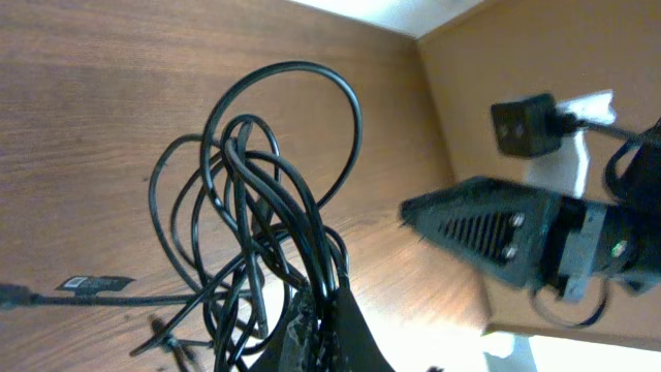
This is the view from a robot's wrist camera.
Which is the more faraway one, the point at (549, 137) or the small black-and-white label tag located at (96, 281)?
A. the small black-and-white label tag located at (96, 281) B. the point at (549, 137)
A

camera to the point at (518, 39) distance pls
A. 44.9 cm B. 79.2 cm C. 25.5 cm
B

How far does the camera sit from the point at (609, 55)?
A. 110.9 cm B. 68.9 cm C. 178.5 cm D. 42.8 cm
B

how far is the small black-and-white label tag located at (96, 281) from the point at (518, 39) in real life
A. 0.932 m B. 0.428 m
A

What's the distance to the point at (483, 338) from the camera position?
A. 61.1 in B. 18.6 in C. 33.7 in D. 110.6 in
C

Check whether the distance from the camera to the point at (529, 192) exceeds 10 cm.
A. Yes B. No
A

